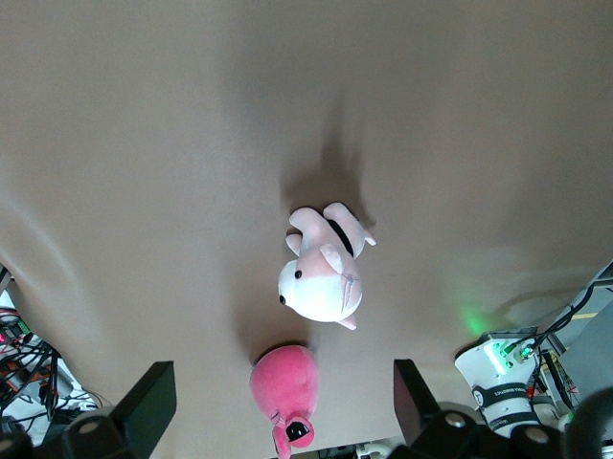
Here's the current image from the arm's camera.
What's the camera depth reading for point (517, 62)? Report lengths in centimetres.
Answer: Roughly 46.5 cm from the viewpoint.
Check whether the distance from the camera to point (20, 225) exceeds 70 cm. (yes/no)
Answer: No.
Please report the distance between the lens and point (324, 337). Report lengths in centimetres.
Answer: Roughly 84.4 cm from the viewpoint.
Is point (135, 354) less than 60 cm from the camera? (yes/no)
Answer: No.
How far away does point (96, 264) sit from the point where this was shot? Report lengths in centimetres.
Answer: 58.4 cm.
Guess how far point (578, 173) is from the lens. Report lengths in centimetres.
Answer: About 61.7 cm.
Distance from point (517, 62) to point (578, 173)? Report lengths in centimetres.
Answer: 26.9 cm
